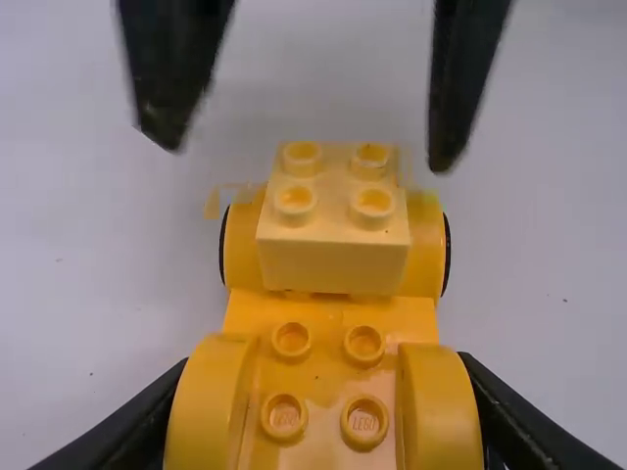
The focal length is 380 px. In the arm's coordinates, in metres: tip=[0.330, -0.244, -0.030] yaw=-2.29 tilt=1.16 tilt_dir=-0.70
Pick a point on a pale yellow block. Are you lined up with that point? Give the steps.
Pale yellow block: pixel (333, 258)
Where the gripper would land if lowered vertically: (323, 377)
Offset right in the image ~ 0.004 m
Offset up in the image ~ 0.015 m
Image right, in the arm's axes = (cos(yaw), sin(yaw)) = (cos(-2.29), sin(-2.29)) = (-0.659, -0.752)
Image up, in the arm's axes = (-sin(yaw), cos(yaw)) = (0.752, -0.659)
Move = offset right * image right + offset up * image up = 0.004 * (-0.659, -0.752) + 0.015 * (0.752, -0.659) = (0.009, -0.013) m
Goal = tip + move = (0.330, -0.244) + (0.009, -0.013) = (0.339, -0.257) m
Length of the move = sqrt(0.009**2 + (-0.013)**2) = 0.016 m
Lined up (within 0.02 m)? 0.016 < 0.02, so yes
